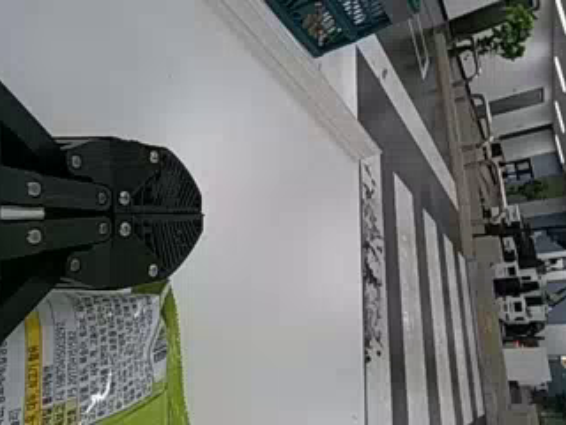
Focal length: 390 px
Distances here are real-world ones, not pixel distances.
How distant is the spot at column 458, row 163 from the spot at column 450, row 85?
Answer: My estimate is 5.2 ft.
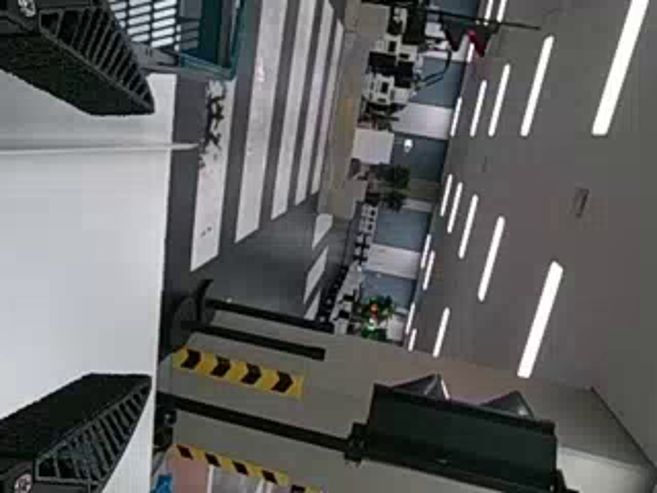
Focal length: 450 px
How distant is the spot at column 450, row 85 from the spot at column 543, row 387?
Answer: My estimate is 42.5 ft.
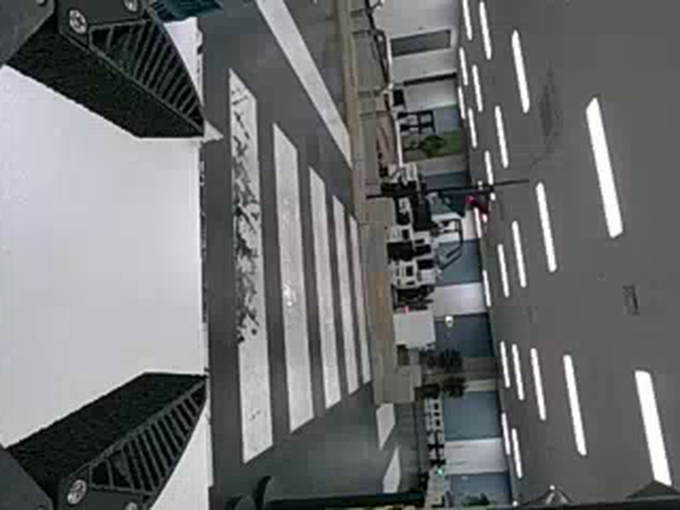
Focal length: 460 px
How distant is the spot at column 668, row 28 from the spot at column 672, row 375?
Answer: My estimate is 7.8 ft.
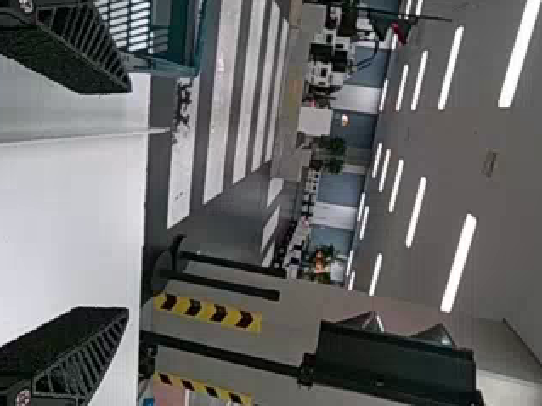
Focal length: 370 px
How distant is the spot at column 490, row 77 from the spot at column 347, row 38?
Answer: My estimate is 19.0 ft.
